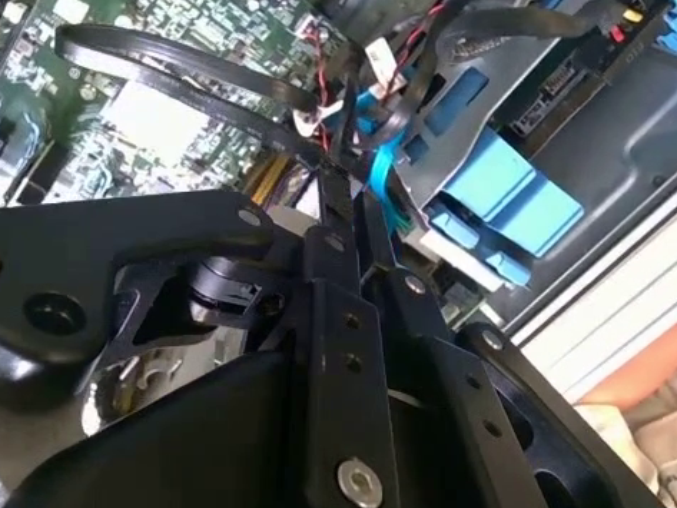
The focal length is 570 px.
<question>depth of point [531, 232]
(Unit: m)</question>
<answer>Looks like 0.220 m.</answer>
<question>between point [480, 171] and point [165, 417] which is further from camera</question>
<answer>Point [480, 171], by depth.</answer>
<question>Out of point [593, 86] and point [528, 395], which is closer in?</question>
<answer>Point [528, 395], I think.</answer>
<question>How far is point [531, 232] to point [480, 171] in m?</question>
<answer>Estimated: 0.037 m.</answer>
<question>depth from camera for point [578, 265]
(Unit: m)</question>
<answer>Close to 0.226 m.</answer>
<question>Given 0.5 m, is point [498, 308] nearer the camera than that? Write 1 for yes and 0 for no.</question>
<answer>1</answer>
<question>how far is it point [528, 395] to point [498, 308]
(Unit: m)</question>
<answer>About 0.148 m.</answer>
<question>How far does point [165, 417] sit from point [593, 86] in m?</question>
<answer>~0.182 m</answer>
